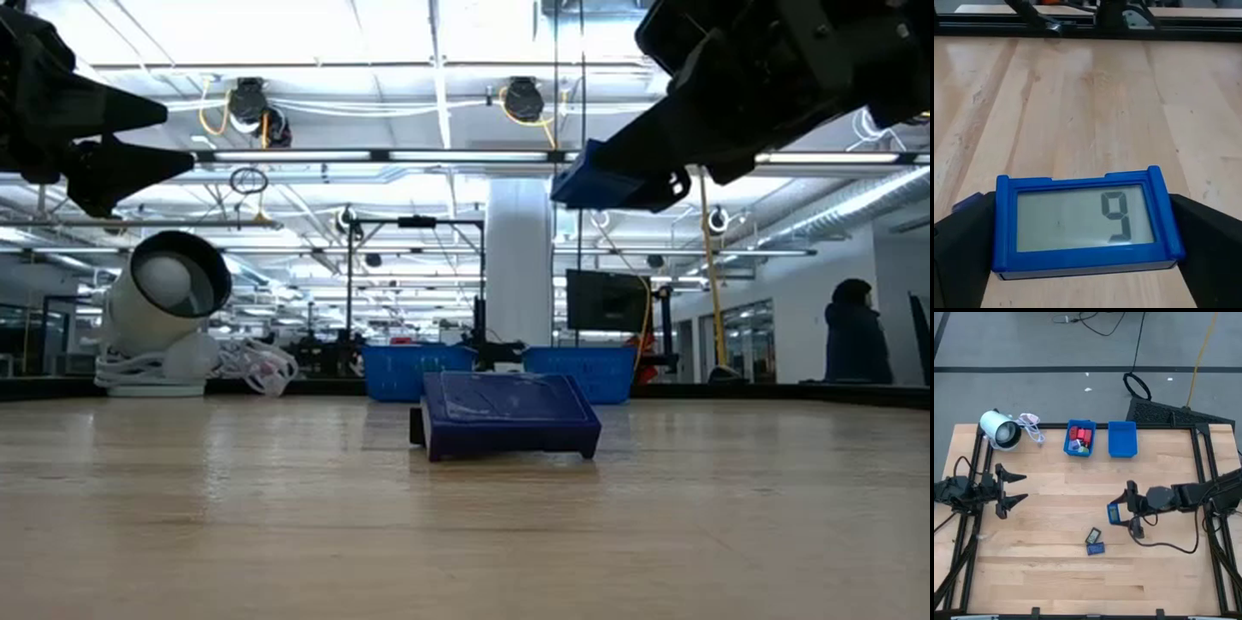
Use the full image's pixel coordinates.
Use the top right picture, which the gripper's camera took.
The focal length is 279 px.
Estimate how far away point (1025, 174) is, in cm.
30.2
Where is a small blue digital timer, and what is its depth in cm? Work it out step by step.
Pixel: (1079, 220)
Opposite edges: (994, 228), (1174, 216)
Size in pixels = √((1174 - 994)² + (228 - 216)²) = 180 px
Actual size ≈ 6.0 cm
Distance from the camera = focal length · actual size / size in pixels = 279 · 6.0 / 180 = 9.3 cm
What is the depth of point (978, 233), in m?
0.08
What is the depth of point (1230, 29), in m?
0.52
